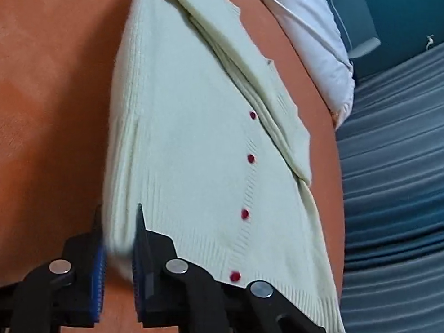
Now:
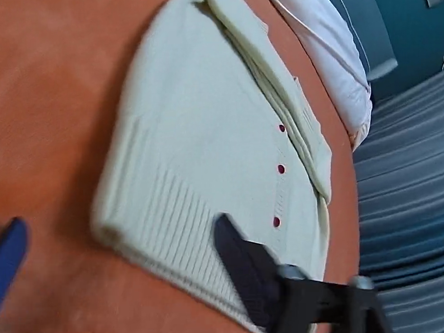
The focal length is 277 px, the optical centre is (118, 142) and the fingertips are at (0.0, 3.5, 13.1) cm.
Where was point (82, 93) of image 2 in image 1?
[25, 105]
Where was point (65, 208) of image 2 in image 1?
[14, 222]
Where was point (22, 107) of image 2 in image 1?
out of view
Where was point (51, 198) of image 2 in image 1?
out of view
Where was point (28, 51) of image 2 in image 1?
out of view
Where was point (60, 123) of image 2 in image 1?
[4, 138]
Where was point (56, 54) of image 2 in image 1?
out of view
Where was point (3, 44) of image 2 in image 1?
out of view
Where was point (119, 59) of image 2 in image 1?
[67, 63]
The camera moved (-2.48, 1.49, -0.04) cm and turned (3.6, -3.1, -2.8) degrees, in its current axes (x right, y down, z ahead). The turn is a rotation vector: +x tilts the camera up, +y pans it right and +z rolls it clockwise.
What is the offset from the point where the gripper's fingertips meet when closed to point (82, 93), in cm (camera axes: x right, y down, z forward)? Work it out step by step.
Same point in image 1: (25, 105)
Lens distortion: small
Corrected for the turn = (25, 105) rotated by (-3.6, 3.1, 2.8) degrees = (43, 119)
Parallax in x = 43 − 82 = -39 px
Pixels from centre = 43 − 118 = -75 px
Depth = (focal length × move right − pixels from centre × move ahead) ÷ parallax = (277 × (-2.48) − (-75) × (-0.04)) ÷ (-39) = (-686.96 − 3) ÷ (-39) = -689.96 ÷ (-39) = 17.7 cm
Right of the camera = (x − centre x) × depth ÷ focal length = (82 − 118) × 17.7 ÷ 277 = -2.3 cm
Down from the camera = (y − centre y) × depth ÷ focal length = (93 − 142) × 17.7 ÷ 277 = -3.1 cm
From the fingertips = (right, down, depth) − fingertips = (-2.3, -3.1, 17.7) − (0.0, 3.5, 13.1) = (-2.3, -6.6, 4.6) cm
Would the fingertips close on that exact spot? no
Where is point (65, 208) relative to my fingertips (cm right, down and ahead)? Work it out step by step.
Same point in image 1: (14, 222)
Lens distortion: too large to triangulate
Estimated depth ≈ 14.1 cm
Right of the camera = (x − centre x) × depth ÷ focal length = (65 − 118) × 14.1 ÷ 277 = -2.7 cm
Down from the camera = (y − centre y) × depth ÷ focal length = (208 − 142) × 14.1 ÷ 277 = 3.4 cm
From the fingertips = (right, down, depth) − fingertips = (-2.7, 3.4, 14.1) − (0.0, 3.5, 13.1) = (-2.7, -0.1, 1.0) cm
Would the fingertips close on that exact spot? maybe
